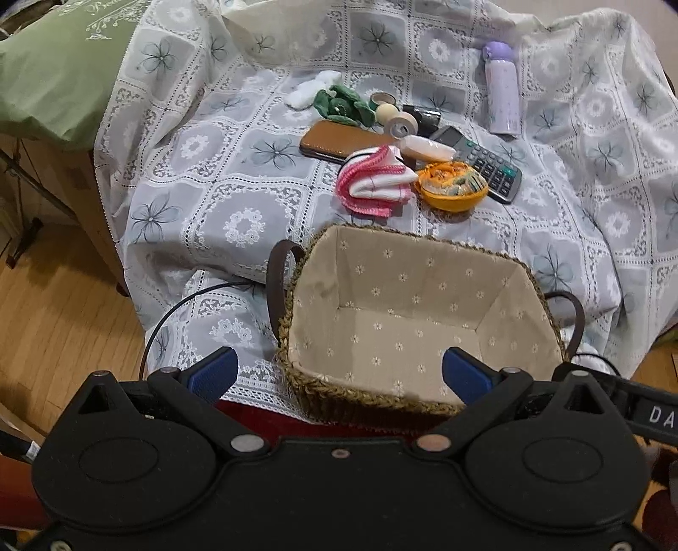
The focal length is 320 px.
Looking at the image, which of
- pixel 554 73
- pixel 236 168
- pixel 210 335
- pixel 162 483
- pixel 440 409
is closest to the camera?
pixel 162 483

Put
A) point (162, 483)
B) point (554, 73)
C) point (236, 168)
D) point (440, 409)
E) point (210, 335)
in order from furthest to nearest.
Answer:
point (554, 73)
point (236, 168)
point (210, 335)
point (440, 409)
point (162, 483)

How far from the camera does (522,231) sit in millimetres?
334

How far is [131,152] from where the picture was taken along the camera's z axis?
0.349 m

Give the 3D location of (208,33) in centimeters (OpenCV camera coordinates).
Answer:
(-24.2, -44.2, 40.8)

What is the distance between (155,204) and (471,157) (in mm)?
432

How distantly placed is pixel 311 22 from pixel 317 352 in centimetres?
58.2

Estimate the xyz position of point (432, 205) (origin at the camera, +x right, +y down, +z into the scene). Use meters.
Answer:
(0.097, -0.077, 0.324)

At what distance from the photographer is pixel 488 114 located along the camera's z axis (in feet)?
1.644

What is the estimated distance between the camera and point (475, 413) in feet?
0.224

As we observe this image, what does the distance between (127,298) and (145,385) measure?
3.280 ft

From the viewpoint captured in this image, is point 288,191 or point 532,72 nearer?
point 288,191

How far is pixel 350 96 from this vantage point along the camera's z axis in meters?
0.388

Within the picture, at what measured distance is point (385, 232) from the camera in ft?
1.024

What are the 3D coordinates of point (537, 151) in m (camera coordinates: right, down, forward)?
(0.366, -0.235, 0.474)

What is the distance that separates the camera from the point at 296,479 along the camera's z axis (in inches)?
1.94

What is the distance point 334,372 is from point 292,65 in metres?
0.589

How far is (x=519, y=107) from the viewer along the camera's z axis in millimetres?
466

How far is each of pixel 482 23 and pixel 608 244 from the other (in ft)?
1.470

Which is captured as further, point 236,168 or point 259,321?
point 236,168

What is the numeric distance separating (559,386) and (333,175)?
33.9cm

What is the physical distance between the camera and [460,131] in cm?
48.4
